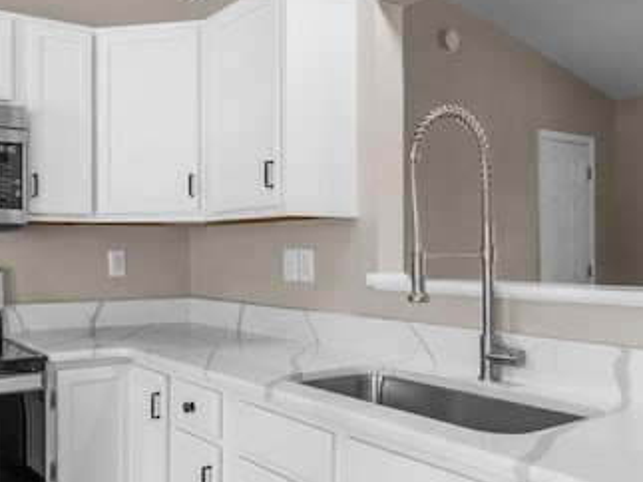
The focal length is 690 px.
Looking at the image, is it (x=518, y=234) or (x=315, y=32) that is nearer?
(x=315, y=32)

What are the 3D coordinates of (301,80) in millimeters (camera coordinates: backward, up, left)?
(-2301, 523, 75)

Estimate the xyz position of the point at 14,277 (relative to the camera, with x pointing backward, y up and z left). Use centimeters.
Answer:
(-271, -15, 128)

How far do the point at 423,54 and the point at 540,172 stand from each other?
4.76 ft

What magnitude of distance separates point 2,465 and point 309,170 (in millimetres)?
1363

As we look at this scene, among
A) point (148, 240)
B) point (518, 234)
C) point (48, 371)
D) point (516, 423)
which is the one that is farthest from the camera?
point (518, 234)

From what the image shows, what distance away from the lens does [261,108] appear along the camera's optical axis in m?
2.38

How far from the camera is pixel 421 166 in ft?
13.4

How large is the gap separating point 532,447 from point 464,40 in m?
3.61

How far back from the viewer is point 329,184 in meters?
2.37

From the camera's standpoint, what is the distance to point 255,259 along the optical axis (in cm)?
293

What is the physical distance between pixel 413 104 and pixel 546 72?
1.53 meters

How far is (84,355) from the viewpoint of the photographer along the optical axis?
89.8 inches

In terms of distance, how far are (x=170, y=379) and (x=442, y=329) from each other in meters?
0.86

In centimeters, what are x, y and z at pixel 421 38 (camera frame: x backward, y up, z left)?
(-420, 117, -55)

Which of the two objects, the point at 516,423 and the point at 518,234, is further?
the point at 518,234

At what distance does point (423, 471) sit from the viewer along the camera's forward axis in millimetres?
1368

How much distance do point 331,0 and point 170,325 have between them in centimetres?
158

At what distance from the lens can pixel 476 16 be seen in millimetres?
4593

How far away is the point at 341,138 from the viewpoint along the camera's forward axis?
241 cm

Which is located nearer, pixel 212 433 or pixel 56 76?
pixel 212 433

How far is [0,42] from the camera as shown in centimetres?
241

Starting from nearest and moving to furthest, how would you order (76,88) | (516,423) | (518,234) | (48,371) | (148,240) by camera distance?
(516,423), (48,371), (76,88), (148,240), (518,234)
